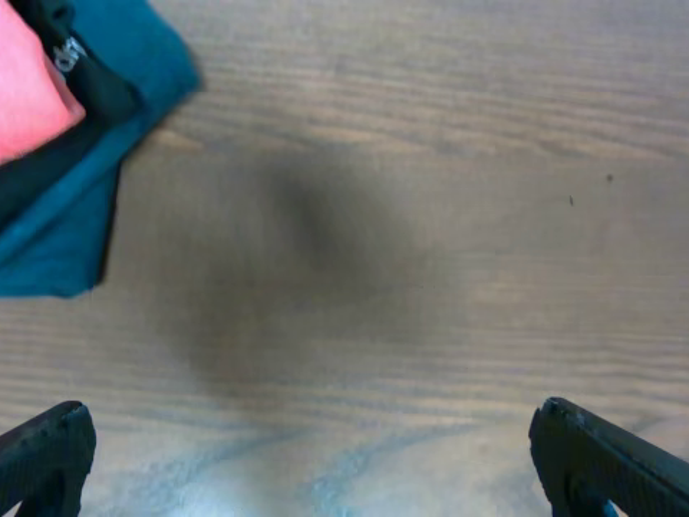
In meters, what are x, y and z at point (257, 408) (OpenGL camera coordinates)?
(-0.050, -0.085, -0.262)

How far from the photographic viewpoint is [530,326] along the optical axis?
30.1cm

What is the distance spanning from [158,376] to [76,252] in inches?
3.40

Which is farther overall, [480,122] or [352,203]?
[480,122]

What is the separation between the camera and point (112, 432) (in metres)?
0.246

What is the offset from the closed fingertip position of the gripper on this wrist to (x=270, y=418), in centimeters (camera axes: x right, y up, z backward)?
(-3.5, -5.7, -16.6)

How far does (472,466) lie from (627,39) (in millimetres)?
362

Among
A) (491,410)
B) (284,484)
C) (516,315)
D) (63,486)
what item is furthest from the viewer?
(516,315)

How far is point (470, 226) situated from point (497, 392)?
0.355 ft

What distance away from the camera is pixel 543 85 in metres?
0.368

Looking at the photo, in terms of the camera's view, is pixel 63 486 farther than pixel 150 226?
No

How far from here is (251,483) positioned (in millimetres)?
249

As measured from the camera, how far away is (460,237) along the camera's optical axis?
0.315 metres

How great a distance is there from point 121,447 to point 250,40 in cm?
29.0

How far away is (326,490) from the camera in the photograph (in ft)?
0.831

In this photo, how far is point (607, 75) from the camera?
0.380 metres

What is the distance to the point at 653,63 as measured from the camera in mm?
390

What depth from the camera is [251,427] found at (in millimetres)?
258

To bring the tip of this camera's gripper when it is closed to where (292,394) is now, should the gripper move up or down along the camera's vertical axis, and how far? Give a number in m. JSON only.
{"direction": "down", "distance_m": 0.044}

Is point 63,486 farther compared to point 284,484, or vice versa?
point 284,484

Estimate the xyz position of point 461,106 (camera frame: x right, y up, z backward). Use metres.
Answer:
(0.086, 0.112, -0.351)

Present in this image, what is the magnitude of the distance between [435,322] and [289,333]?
0.091 meters

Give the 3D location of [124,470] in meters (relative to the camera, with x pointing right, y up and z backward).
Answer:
(-0.118, -0.114, -0.241)

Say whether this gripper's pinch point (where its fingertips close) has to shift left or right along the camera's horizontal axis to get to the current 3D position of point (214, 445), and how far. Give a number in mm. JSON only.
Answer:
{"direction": "left", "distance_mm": 65}

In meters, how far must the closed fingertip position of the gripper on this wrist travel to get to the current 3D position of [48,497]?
0.049

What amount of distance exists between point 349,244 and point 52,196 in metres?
0.176

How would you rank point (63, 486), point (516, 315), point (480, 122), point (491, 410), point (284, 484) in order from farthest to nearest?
point (480, 122) → point (516, 315) → point (491, 410) → point (284, 484) → point (63, 486)
